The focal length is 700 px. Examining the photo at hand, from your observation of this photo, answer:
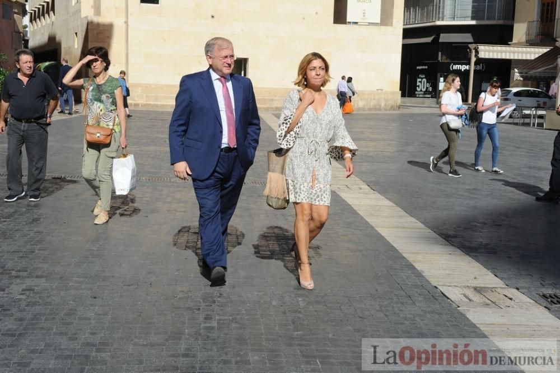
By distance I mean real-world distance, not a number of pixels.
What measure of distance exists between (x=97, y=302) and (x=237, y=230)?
258 centimetres

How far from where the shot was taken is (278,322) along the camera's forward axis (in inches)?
180

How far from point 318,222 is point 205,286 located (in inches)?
39.0

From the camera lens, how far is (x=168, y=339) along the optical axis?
13.8 feet

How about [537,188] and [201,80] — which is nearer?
[201,80]

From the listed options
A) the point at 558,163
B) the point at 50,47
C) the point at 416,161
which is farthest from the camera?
the point at 50,47

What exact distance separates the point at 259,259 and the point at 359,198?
3.48 m

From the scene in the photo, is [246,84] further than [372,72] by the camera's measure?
No

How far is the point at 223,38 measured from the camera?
5422 millimetres

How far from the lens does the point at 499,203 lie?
940 centimetres

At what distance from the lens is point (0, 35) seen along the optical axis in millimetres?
23672

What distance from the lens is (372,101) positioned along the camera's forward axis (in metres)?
35.9

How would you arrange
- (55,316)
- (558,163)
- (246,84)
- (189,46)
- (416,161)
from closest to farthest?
(55,316), (246,84), (558,163), (416,161), (189,46)

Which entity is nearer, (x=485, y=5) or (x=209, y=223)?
(x=209, y=223)

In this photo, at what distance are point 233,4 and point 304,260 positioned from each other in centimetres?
2956

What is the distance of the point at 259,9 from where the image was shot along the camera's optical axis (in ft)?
110

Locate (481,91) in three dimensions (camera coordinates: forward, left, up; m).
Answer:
(49.47, -14.14, 6.71)

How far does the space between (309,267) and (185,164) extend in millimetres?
1273

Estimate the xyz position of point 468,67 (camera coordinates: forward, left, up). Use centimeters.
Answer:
(4928, -1319, 833)

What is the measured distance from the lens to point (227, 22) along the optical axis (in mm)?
33375

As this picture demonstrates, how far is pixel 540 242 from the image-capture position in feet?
23.5

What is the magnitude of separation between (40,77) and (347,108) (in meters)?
23.8

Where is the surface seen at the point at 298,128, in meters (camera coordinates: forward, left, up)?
(5.25, -0.14, 0.43)
